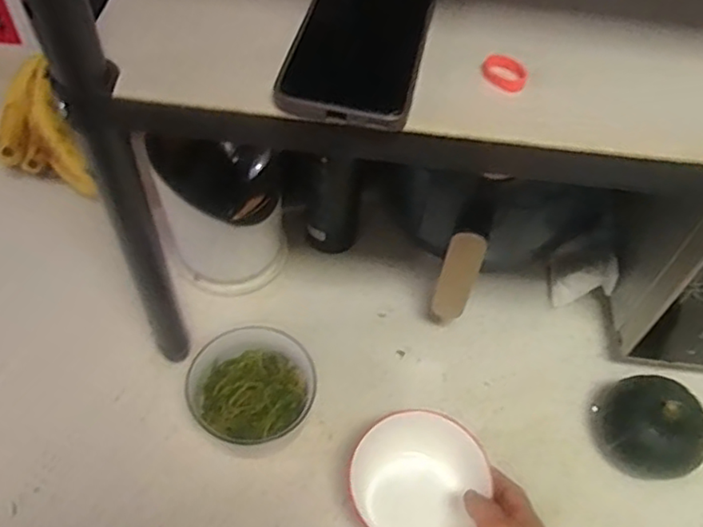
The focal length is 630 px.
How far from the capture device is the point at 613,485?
580 mm

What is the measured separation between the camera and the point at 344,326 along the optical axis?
65.1cm

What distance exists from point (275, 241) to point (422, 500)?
294 millimetres

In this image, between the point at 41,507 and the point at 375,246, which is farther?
the point at 375,246

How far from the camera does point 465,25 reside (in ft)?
1.379

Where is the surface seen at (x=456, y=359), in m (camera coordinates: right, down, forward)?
(0.108, 0.099, 0.649)

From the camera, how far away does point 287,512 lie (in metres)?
0.544

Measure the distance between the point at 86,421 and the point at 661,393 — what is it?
519mm

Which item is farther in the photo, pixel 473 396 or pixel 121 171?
pixel 473 396

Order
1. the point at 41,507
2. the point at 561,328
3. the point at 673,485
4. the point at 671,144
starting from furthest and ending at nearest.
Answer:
the point at 561,328, the point at 673,485, the point at 41,507, the point at 671,144

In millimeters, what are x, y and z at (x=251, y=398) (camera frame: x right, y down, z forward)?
(-90, 121, 564)

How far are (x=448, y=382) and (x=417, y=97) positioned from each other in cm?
34.6

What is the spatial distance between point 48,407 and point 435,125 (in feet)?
1.474

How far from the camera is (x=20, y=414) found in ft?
1.893

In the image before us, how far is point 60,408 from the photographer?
58.3 centimetres

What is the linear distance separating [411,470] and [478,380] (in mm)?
129

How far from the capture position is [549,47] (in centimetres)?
42.3

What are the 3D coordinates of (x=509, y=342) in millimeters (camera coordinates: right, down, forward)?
(167, 84, 667)

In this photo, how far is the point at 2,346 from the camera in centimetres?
62.4

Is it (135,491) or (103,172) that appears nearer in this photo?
(103,172)

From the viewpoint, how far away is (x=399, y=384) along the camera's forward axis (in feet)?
2.049

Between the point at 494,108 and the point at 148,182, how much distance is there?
1.095ft

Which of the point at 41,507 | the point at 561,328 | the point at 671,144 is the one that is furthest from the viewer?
the point at 561,328
